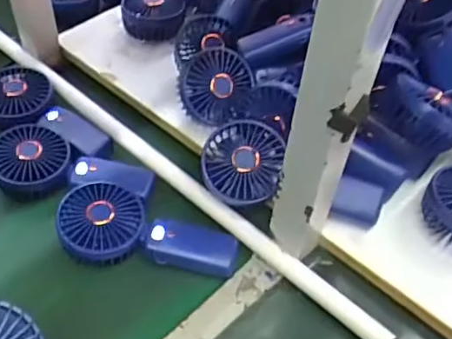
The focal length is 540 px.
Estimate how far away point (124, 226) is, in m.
0.533
